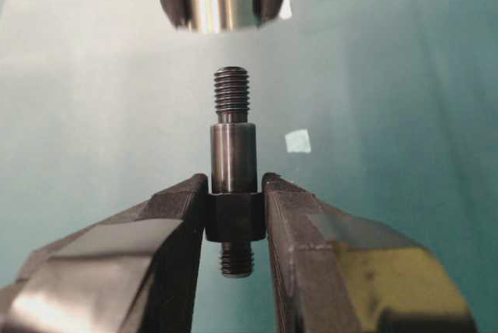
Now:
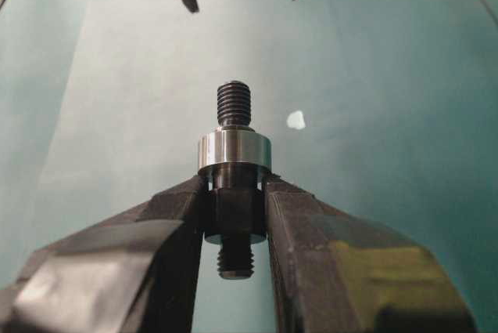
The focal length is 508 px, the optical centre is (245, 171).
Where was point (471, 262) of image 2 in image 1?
[457, 177]
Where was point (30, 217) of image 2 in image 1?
out of view
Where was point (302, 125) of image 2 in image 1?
[288, 16]
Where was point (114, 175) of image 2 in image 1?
[74, 61]
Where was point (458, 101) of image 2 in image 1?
out of view
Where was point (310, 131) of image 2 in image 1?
[296, 23]
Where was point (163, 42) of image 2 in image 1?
out of view
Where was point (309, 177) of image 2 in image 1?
[293, 76]
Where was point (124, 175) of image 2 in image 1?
[86, 63]
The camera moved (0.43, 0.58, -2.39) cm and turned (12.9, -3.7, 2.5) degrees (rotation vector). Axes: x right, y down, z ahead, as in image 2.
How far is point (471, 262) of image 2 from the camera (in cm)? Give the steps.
Same point in image 1: (457, 177)
Lens distortion: small
Corrected for the turn = (457, 177) rotated by (-12.9, 3.7, -2.5) degrees = (506, 285)
Disparity in x = 506 - 471 = 35 px
Pixels from centre = 506 - 245 = 261 px
Depth = (focal length * move right - pixels from centre * move ahead) / disparity = (508 * 0.43 - 261 * (-2.39)) / 35 = (218.44 - (-623.79)) / 35 = 842.23 / 35 = 24.1 cm
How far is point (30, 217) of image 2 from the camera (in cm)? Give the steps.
Same point in image 1: out of view, so can't triangulate
Estimated depth ~ 32.4 cm
